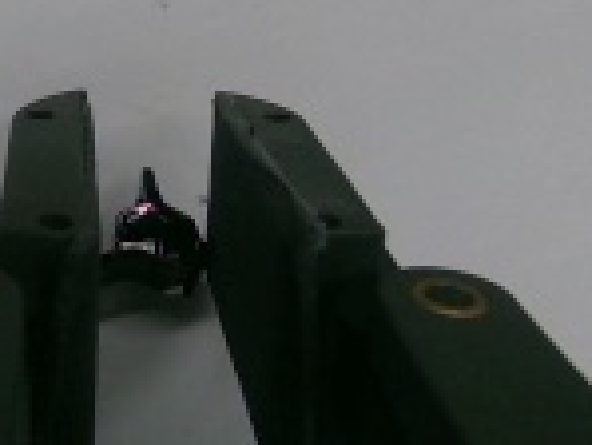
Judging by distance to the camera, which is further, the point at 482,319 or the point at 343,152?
the point at 343,152

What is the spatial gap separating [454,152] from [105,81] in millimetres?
54

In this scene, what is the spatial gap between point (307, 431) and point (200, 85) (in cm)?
6.0

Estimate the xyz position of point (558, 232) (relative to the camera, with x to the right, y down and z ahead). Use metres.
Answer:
(0.037, 0.001, 0.139)

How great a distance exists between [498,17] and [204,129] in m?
0.06

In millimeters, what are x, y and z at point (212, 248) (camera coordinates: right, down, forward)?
(-10, 3, 102)

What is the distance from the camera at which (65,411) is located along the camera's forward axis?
0.08 metres

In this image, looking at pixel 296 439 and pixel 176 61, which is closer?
pixel 296 439

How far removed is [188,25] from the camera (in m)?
0.13

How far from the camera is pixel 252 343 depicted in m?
0.10

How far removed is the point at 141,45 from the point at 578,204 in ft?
0.23

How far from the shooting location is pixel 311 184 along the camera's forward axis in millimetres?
86

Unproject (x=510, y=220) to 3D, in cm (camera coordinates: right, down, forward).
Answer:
(3.0, -0.1, 13.7)

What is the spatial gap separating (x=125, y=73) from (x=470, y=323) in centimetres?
6.8

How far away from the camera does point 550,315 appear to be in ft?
0.44

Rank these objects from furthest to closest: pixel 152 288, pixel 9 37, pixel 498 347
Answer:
pixel 9 37, pixel 152 288, pixel 498 347

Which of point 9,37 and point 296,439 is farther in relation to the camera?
point 9,37

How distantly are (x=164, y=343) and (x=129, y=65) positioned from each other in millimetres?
44

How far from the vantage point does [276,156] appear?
9.0cm

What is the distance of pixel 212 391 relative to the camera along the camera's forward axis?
11.1 centimetres

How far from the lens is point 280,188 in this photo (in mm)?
86

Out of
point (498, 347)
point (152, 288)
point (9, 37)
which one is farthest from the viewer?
point (9, 37)

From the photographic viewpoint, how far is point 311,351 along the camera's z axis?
0.08 metres
